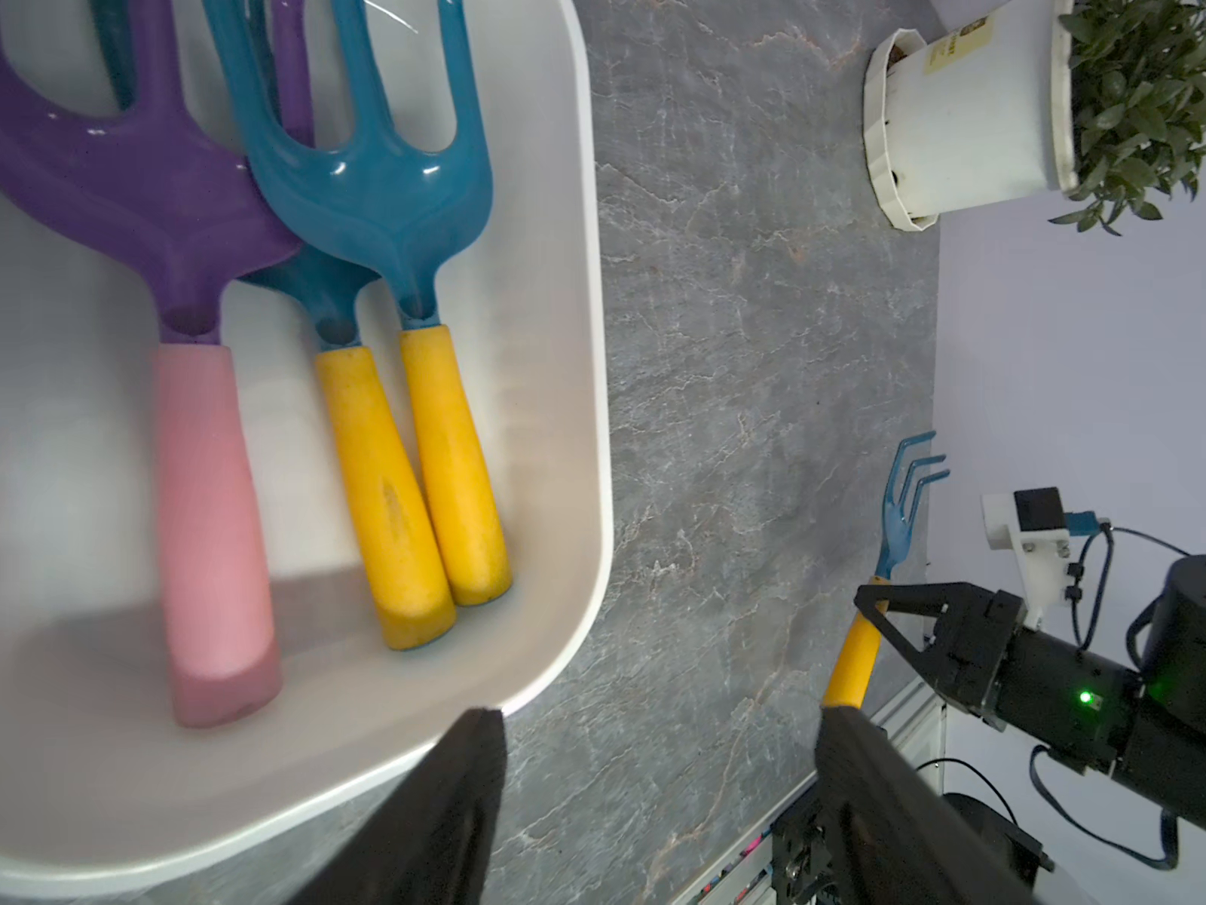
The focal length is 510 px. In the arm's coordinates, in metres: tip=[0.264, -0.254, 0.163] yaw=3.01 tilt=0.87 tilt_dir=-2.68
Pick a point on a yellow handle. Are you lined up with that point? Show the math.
Yellow handle: pixel (413, 608)
Where the gripper would land, going straight down: (416, 593)
Offset right in the image ≈ -0.001 m
Offset up in the image ≈ -0.005 m
Image right, in the arm's axes = (cos(yaw), sin(yaw)) = (cos(3.01), sin(3.01)) = (-0.991, 0.131)
Image up, in the arm's axes = (-sin(yaw), cos(yaw)) = (-0.131, -0.991)
Move = offset right × image right + offset up × image up = -0.001 × (-0.991, 0.131) + (-0.005) × (-0.131, -0.991) = (0.002, 0.005) m
New position = tip + move = (0.264, -0.254) + (0.002, 0.005) = (0.266, -0.249) m
Length of the move = √(0.002² + 0.005²) = 0.005 m
Lined up (within 0.02 m)? 0.005 < 0.02, so yes
